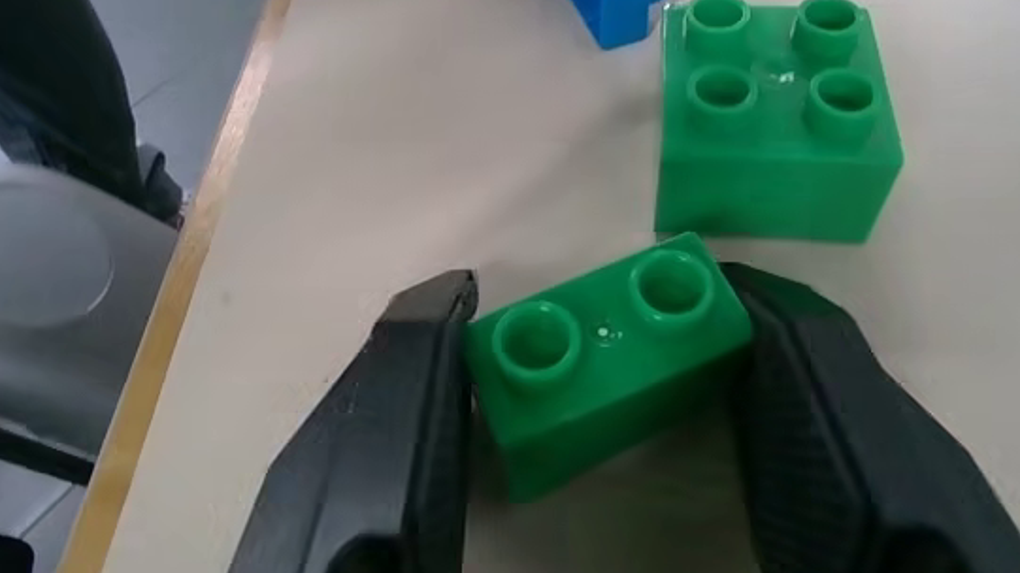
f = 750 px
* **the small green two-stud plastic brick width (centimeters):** 3
